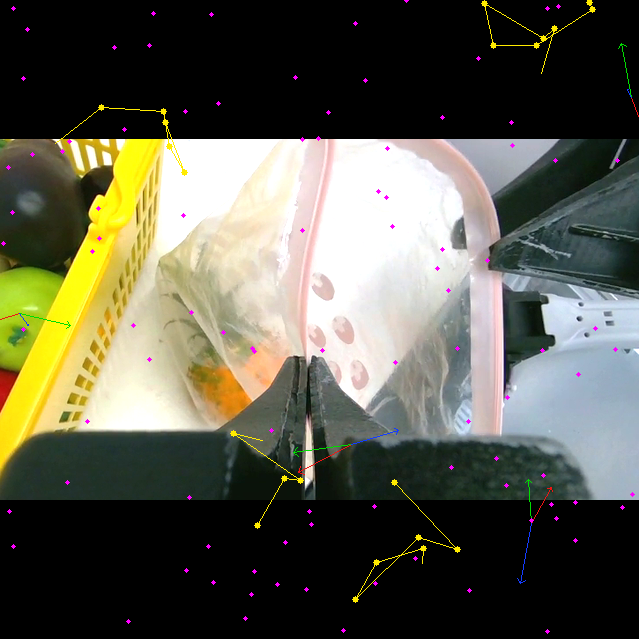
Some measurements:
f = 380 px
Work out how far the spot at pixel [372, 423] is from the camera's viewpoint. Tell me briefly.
It's 81 mm away.

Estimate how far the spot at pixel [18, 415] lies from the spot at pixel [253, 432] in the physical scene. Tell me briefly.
Somewhere around 171 mm.

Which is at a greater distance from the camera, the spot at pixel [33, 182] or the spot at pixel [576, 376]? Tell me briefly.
The spot at pixel [576, 376], I'd say.

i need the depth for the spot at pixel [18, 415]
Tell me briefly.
181 mm, roughly.

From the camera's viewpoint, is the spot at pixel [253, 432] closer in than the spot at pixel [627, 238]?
Yes

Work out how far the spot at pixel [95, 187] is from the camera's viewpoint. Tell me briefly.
The depth is 333 mm.

